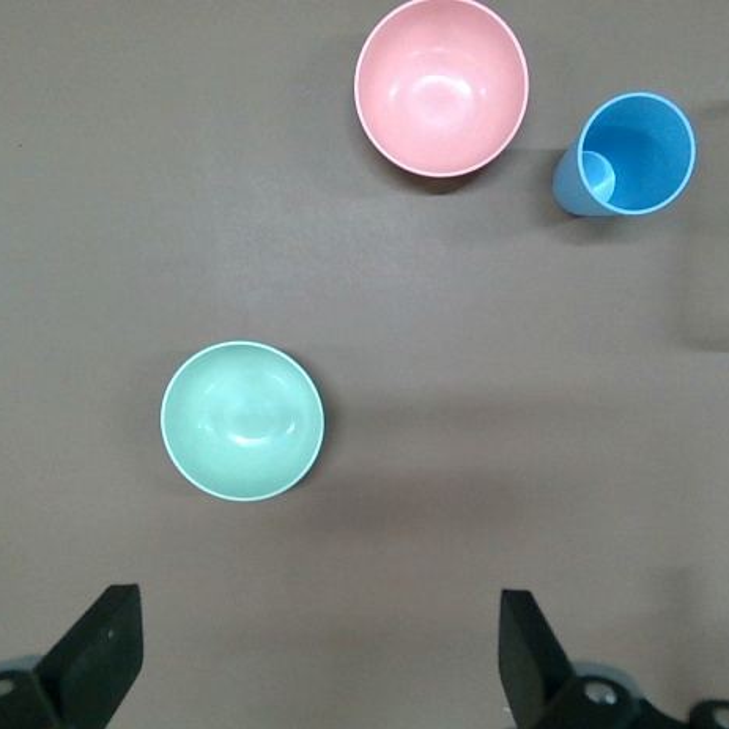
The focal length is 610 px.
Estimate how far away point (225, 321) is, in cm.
54.7
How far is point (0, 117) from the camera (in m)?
0.52
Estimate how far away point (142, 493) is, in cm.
56.7
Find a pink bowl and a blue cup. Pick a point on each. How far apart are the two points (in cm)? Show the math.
Pink bowl: at (441, 71), depth: about 50.2 cm
Blue cup: at (630, 164), depth: about 49.8 cm
Difference across the image: about 17.4 cm
Depth difference = 50.2 - 49.8 = 0.4 cm
Straight-line distance = sqrt(difference across the image^2 + depth difference^2) = sqrt(17.4^2 + 0.4^2) = 17.4 cm
